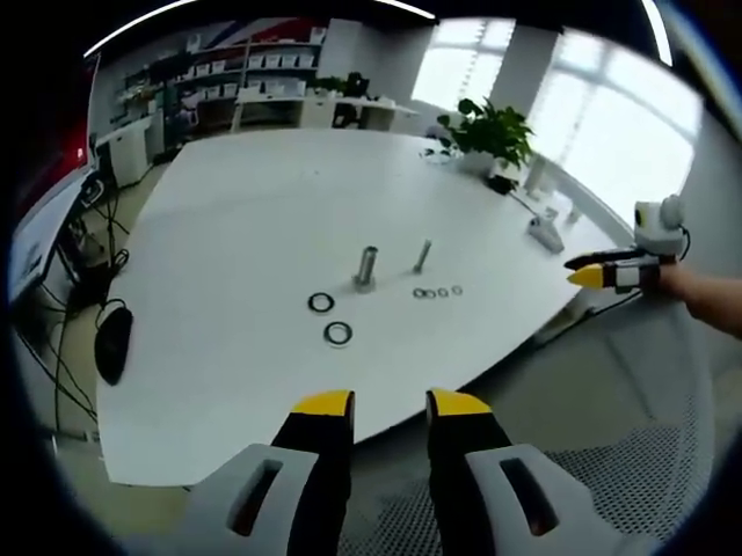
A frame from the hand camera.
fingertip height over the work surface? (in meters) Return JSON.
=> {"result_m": 0.136}
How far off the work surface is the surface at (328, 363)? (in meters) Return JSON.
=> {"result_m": 0.000}
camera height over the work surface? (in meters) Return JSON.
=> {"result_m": 0.257}
